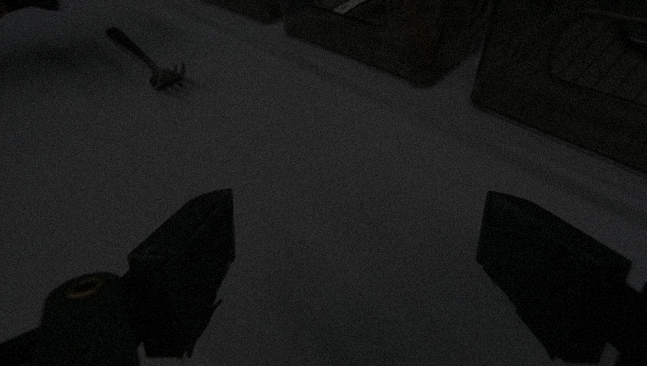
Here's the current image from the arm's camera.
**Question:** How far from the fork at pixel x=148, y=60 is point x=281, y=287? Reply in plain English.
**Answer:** 0.247 m or so.

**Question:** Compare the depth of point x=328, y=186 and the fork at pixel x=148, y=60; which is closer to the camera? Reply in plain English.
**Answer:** Point x=328, y=186.

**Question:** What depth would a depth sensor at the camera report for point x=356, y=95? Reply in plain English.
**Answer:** 0.218 m, roughly.

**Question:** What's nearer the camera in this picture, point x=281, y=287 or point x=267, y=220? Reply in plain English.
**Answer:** Point x=281, y=287 is the nearer one.

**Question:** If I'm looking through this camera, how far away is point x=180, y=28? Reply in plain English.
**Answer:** 0.326 m, roughly.

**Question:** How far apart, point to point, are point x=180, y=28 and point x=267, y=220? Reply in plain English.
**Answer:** Approximately 0.266 m.

